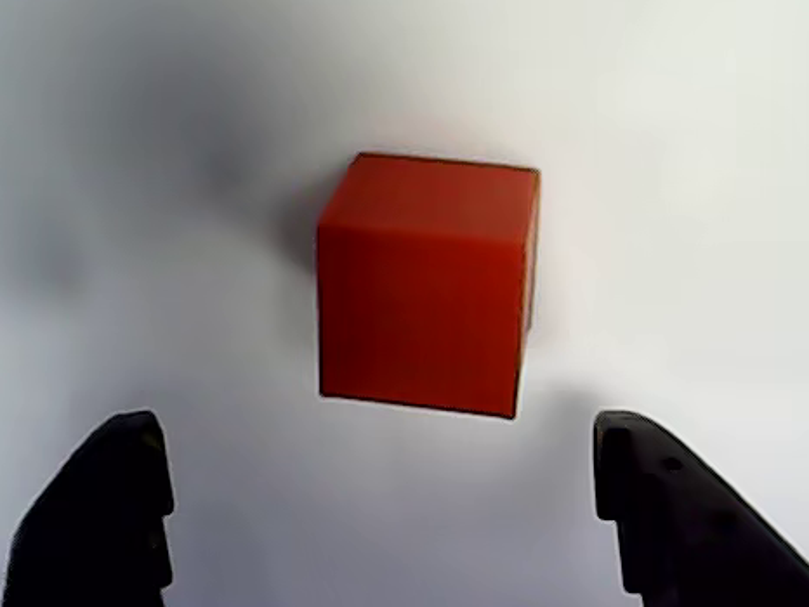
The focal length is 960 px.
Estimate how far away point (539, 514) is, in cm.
11.3
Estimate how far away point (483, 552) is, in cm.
11.6
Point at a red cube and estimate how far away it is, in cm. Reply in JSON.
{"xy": [424, 238], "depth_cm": 8.0}
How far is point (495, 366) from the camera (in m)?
0.08
